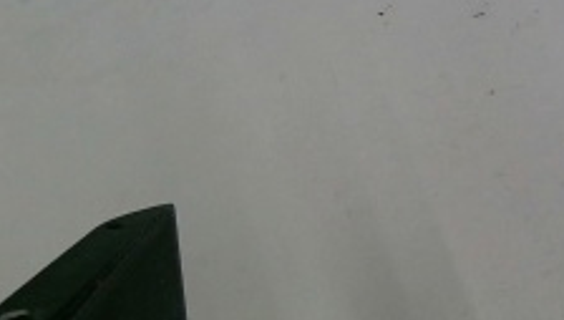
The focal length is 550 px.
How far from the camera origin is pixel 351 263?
19.9cm

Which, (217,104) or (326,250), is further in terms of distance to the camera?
(217,104)

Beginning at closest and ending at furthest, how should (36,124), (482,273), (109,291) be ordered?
(109,291)
(482,273)
(36,124)

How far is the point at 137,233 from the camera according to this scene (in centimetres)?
8.9

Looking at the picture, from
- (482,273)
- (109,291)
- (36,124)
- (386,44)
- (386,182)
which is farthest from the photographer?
(36,124)

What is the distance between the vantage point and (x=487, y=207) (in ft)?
0.64

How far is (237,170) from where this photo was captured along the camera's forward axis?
0.22 metres

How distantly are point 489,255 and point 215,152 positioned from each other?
0.12 metres

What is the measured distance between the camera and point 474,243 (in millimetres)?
190

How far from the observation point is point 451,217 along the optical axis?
196 mm

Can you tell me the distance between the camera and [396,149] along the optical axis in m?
0.21

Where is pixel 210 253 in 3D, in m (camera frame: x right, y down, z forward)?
(-0.026, 0.036, 0.213)

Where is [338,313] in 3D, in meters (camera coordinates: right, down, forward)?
(0.021, 0.055, 0.193)

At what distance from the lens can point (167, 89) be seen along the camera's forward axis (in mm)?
244

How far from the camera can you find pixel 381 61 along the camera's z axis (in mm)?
226

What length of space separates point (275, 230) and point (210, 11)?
0.11 metres

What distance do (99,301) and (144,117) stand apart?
0.17 m

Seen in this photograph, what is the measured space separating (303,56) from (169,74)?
0.190 feet

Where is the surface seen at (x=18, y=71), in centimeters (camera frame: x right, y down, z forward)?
(-11.4, -3.8, 26.5)

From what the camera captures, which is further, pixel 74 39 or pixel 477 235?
pixel 74 39

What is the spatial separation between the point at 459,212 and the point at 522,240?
0.03m

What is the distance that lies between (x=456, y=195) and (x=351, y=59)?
7.3 cm

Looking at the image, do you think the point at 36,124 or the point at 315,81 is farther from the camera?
the point at 36,124
